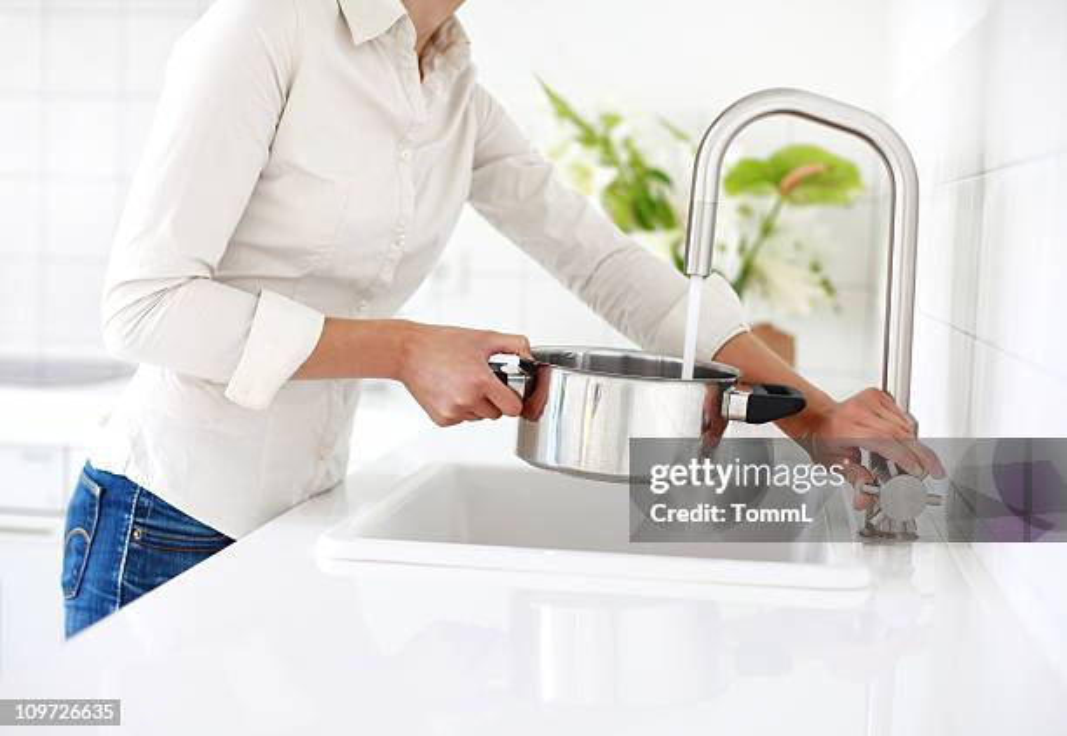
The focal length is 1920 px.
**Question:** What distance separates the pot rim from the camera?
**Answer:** About 1.81 m.

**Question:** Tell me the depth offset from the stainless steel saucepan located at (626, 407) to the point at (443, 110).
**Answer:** About 0.32 m.

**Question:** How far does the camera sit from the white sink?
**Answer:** About 2.00 m.

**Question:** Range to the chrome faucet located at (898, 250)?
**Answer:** About 1.70 m.

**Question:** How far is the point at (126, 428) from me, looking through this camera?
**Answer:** About 1.86 m.

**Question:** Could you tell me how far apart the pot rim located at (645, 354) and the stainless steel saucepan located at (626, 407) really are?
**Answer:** About 0.20 m.

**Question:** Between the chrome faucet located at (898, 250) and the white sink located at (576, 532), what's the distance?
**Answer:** About 0.50 m.

